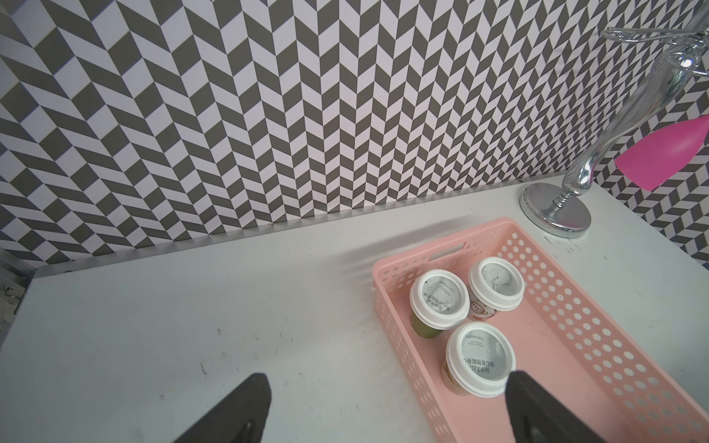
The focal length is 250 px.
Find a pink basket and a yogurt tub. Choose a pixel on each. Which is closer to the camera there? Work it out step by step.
Pink basket: pixel (577, 353), depth ≈ 35.1 cm
Yogurt tub: pixel (439, 297), depth ≈ 31.1 cm
Compare the depths: 31.1 < 35.1
Answer: yogurt tub
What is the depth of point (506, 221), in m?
0.400
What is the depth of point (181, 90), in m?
0.280
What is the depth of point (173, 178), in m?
0.341
